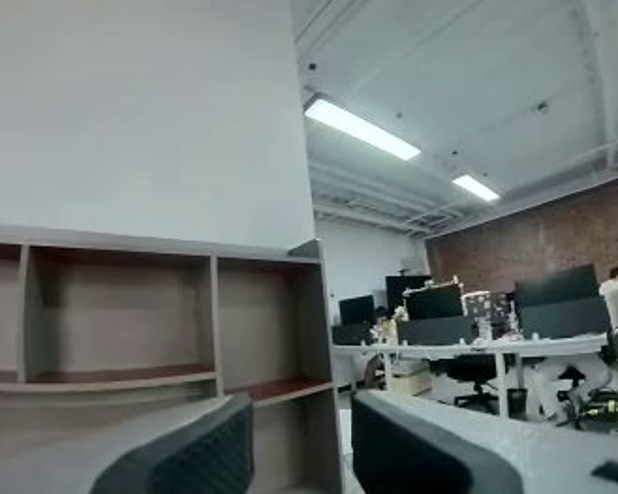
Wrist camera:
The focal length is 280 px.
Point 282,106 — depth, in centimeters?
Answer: 89.7 centimeters
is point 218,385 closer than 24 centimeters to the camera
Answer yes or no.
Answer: No
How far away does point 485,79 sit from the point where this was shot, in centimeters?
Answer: 205.5 centimeters
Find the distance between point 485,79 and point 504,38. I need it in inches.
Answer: 18.1 inches
